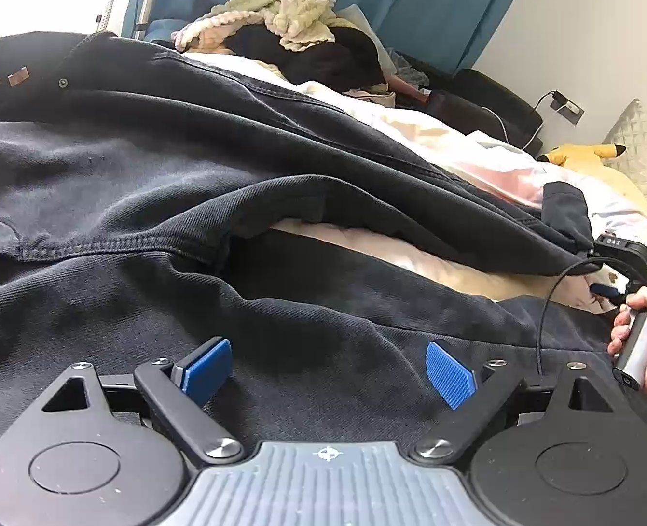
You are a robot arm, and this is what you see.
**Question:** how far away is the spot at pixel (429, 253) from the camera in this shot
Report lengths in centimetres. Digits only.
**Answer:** 32.1

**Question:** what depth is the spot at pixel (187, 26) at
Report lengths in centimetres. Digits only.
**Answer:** 94.9

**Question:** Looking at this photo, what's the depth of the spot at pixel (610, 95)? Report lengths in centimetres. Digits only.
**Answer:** 105.2

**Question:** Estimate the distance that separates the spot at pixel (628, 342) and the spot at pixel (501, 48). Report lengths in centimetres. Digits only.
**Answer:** 190.8

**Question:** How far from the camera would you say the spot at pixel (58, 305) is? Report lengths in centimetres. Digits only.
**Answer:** 13.8

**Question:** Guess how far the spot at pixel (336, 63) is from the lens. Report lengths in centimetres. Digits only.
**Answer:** 102.0

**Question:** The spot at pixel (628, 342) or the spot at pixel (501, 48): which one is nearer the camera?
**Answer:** spot at pixel (628, 342)

